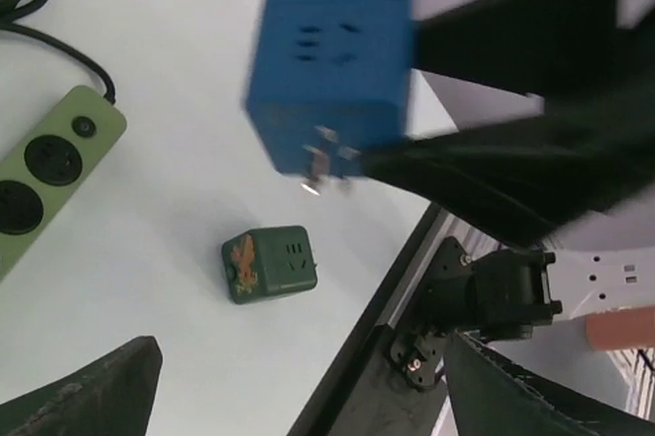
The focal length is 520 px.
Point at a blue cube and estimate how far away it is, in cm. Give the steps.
Position in the image: (328, 90)
Edges: (251, 68), (409, 73)
Span in pixels = √((409 − 251)² + (73 − 68)²) = 158 px
Physical span ≈ 5.8 cm
Depth = focal length × physical span / span in pixels = 520 × 5.8 / 158 = 19.1 cm
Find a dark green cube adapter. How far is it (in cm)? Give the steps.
Position in the image: (269, 263)
Edges: (225, 271), (312, 253)
Span in pixels = √((312 − 225)² + (271 − 253)²) = 89 px
Physical span ≈ 7.6 cm
Depth = focal length × physical span / span in pixels = 520 × 7.6 / 89 = 44.4 cm
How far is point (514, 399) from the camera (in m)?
0.100
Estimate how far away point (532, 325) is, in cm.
49.5
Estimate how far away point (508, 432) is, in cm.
10.3
